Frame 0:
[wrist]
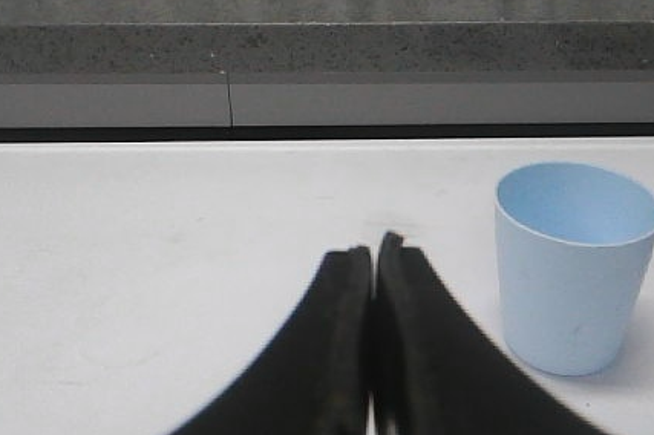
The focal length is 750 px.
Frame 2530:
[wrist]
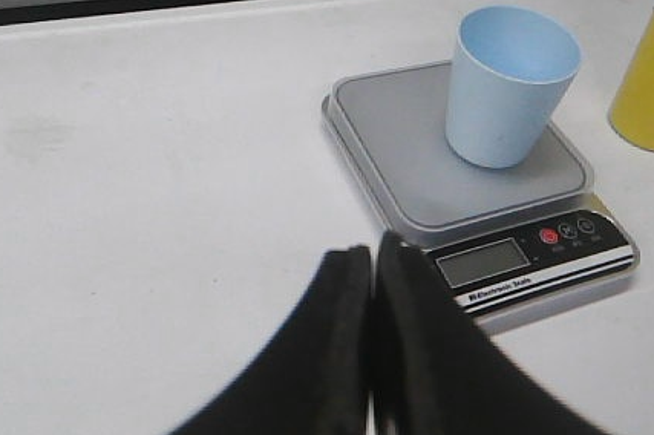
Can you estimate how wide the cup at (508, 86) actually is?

~6.6 cm

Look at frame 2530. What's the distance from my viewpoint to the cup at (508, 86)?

~42.0 cm

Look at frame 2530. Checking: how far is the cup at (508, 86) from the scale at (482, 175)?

~7.8 cm

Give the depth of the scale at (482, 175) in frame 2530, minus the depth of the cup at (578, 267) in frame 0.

15.0 cm

